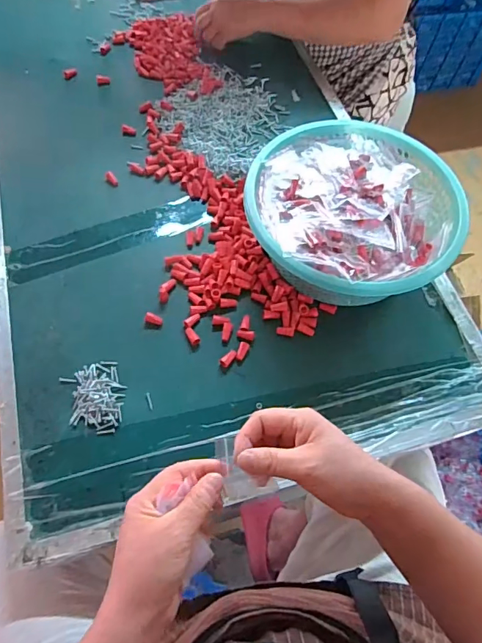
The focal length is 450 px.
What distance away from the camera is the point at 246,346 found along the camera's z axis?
0.574 m

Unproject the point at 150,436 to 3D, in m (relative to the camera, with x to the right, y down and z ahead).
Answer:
(-0.103, 0.131, 0.519)

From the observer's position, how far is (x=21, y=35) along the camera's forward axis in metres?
0.848

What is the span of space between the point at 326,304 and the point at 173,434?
261 mm

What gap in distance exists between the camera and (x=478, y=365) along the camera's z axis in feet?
1.914

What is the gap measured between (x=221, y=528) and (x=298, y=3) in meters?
1.191

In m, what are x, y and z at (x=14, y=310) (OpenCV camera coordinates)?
(-0.299, -0.015, 0.591)

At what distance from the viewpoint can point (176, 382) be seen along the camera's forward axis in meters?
0.553

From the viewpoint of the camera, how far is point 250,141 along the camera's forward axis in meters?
0.748

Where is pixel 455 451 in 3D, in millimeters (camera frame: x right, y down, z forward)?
(592, 360, 1279)

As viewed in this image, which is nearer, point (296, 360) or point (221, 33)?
point (296, 360)

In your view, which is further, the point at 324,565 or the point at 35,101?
the point at 35,101

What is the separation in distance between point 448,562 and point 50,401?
432 mm

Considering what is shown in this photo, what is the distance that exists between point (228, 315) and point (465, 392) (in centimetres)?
30.7

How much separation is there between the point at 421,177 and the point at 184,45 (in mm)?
517

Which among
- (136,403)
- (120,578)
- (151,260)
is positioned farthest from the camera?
(151,260)

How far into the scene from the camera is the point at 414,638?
0.442 metres

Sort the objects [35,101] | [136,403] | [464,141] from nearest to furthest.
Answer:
[136,403] < [35,101] < [464,141]

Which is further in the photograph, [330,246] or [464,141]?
[464,141]

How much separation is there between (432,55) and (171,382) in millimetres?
2005

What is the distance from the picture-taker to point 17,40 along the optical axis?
84.3 cm

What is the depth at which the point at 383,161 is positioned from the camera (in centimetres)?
62.4

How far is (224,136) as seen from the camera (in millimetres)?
741
